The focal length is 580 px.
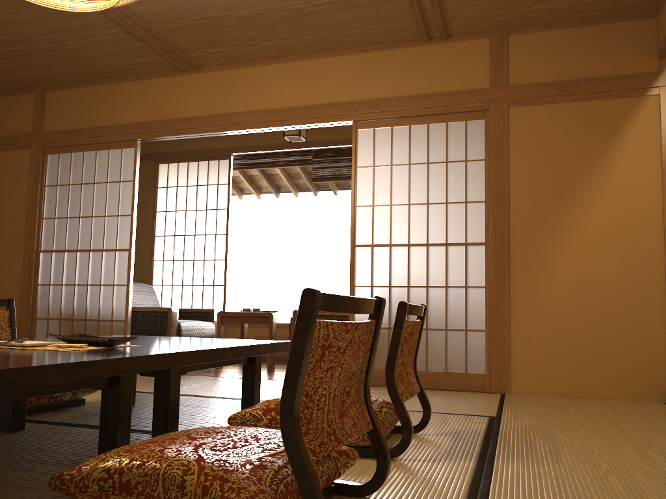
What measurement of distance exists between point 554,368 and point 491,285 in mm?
661

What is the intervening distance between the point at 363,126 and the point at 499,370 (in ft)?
6.54

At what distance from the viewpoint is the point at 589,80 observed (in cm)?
380

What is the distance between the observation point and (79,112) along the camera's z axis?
5.09 metres

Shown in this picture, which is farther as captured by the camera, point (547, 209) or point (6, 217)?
point (6, 217)

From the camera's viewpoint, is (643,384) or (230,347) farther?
(643,384)

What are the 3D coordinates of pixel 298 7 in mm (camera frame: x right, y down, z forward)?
(-229, -1667, 3788)

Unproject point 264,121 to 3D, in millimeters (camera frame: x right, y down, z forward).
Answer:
(-536, -1094, 4506)

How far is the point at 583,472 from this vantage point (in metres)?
1.87

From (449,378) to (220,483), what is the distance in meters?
2.90

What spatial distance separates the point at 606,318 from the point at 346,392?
2.83 meters

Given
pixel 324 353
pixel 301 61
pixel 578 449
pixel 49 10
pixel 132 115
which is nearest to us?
pixel 324 353

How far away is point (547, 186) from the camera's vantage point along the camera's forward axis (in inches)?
151

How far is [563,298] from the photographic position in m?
3.74

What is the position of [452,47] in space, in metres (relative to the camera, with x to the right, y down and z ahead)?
(0.86, -1.53, 4.12)

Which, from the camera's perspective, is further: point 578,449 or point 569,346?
point 569,346

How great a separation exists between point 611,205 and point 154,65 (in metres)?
3.63

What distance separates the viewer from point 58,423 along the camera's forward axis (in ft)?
8.18

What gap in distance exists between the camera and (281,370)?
197 inches

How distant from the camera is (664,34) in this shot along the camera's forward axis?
356 cm

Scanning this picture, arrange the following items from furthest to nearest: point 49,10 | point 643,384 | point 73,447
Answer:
1. point 49,10
2. point 643,384
3. point 73,447

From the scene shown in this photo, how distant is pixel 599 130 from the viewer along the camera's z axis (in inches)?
148

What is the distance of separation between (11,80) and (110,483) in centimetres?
494
